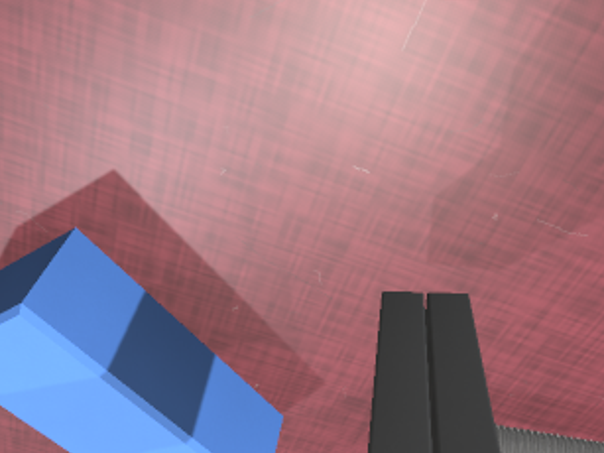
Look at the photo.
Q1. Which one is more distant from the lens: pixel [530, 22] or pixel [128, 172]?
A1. pixel [128, 172]

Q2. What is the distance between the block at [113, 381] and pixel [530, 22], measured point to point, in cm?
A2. 11.3 centimeters

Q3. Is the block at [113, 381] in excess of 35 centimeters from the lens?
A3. no

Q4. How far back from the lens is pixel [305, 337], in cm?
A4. 16.9 centimeters

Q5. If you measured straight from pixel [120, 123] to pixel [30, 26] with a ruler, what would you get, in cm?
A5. 2.3 centimeters

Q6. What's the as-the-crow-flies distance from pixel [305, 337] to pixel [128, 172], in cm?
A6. 6.1 centimeters

